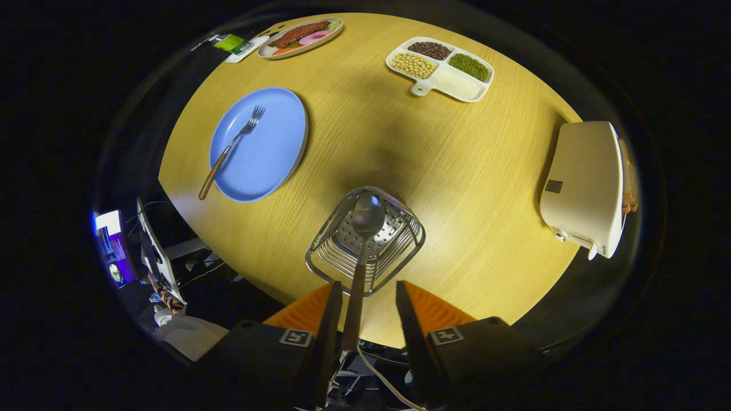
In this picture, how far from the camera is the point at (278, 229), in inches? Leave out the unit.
10.3
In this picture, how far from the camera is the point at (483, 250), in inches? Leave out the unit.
9.2
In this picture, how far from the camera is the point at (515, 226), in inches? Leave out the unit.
8.9
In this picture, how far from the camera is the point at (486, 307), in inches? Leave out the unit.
9.7
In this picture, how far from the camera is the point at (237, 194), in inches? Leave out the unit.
9.6
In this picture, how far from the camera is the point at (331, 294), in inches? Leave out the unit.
4.5
